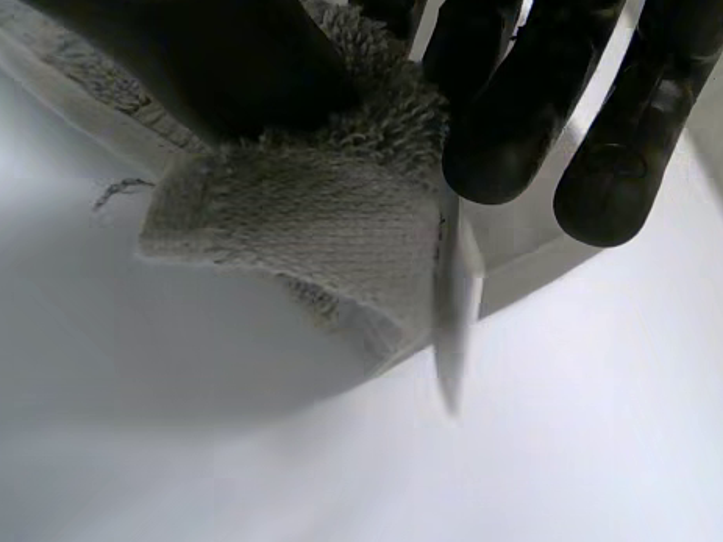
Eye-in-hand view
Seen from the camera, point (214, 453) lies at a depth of 0.180 m.
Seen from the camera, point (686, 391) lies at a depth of 0.368 m.
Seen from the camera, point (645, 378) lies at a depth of 0.342 m.
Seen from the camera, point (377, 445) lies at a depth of 0.214 m.
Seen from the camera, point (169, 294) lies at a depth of 0.187 m.
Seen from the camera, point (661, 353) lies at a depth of 0.365 m.
